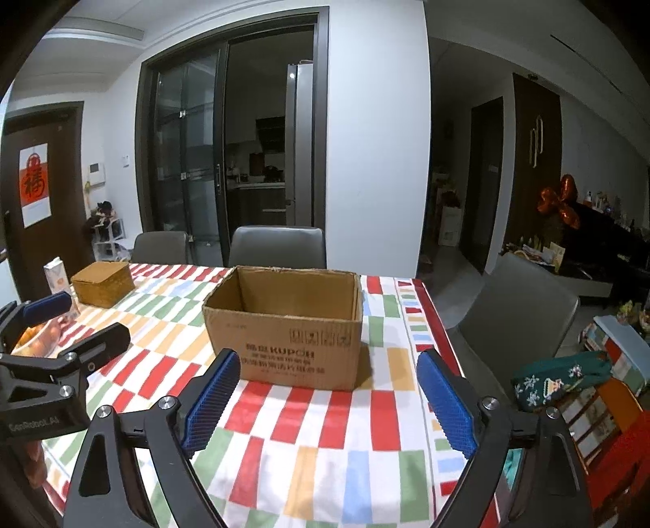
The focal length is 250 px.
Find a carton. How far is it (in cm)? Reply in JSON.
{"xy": [292, 325], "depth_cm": 32.2}
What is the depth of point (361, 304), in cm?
35.0
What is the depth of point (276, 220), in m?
3.537
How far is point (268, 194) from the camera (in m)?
3.393
